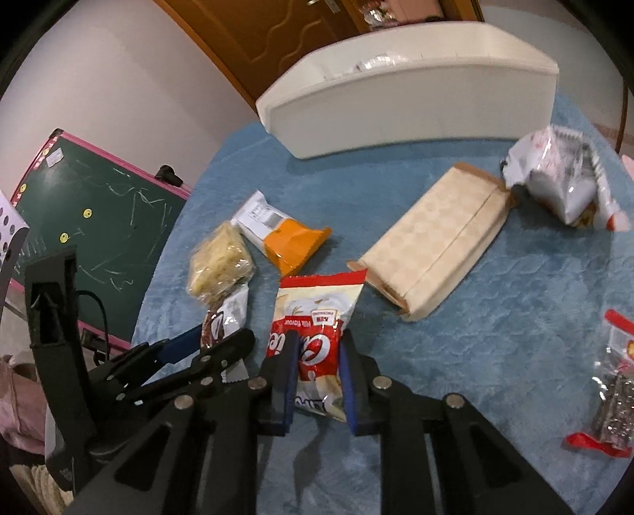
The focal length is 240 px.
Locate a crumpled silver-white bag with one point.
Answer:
(554, 178)

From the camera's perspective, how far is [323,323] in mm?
112

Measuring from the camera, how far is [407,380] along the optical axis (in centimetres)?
11.8

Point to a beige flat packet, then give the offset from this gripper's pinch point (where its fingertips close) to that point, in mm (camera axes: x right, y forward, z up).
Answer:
[436, 245], offset (70, 3, 53)

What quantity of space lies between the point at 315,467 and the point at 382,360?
8.2 cm

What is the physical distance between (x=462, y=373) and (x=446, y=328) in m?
0.03

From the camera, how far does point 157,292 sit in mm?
297

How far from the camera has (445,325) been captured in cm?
12.1

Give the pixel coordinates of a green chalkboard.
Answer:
[99,214]

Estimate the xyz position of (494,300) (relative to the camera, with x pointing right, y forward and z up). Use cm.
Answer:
(10.2, 11.2, -1.6)

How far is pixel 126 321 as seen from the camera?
0.50 meters

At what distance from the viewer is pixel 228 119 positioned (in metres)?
1.15

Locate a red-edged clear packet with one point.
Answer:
(614, 388)

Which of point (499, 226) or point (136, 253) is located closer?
point (499, 226)

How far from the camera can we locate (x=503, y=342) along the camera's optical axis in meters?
0.10

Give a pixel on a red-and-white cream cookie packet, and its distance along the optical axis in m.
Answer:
(313,336), 0.111 m

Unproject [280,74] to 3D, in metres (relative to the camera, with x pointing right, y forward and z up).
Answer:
(-0.220, 1.077, 1.189)

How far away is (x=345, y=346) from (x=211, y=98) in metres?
1.51

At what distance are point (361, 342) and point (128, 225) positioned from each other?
28.17 inches

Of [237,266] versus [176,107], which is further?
[176,107]

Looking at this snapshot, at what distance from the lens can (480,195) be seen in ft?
0.42
